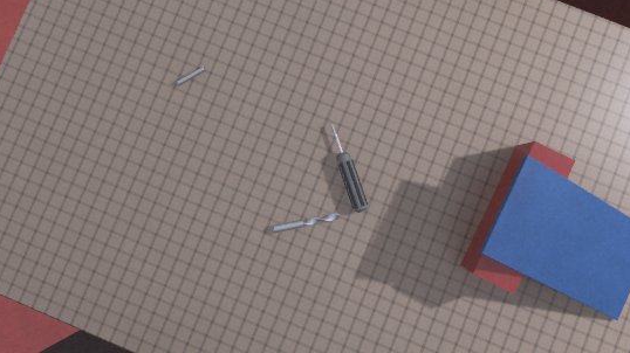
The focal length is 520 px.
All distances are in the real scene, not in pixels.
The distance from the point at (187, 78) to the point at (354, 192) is 21.0cm.
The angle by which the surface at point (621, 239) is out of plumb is 66 degrees.
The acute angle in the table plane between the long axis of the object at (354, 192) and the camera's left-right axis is 71 degrees.
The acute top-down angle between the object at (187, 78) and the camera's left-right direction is 30 degrees.
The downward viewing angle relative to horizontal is 87 degrees.
